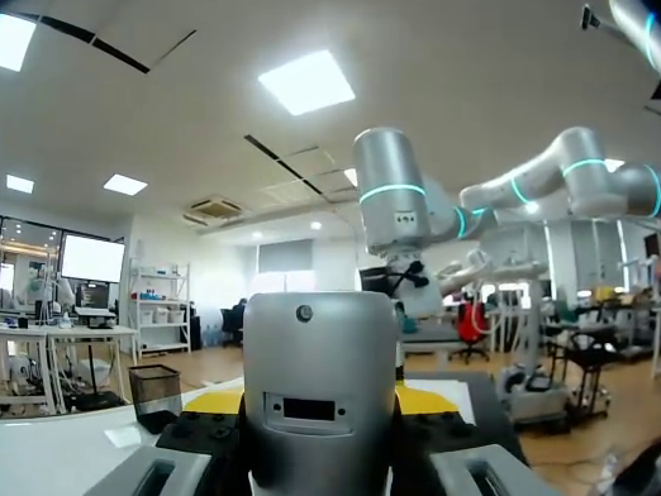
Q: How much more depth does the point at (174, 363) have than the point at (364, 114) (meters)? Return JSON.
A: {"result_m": 1.06}
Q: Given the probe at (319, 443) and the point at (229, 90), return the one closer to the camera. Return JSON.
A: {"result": "probe at (319, 443)"}
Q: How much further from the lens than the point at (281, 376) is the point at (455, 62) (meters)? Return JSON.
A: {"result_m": 1.45}
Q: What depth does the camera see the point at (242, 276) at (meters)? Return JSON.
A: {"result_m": 6.05}
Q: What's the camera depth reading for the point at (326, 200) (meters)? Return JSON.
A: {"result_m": 4.35}
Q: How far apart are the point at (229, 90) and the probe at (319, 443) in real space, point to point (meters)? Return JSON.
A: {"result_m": 2.42}
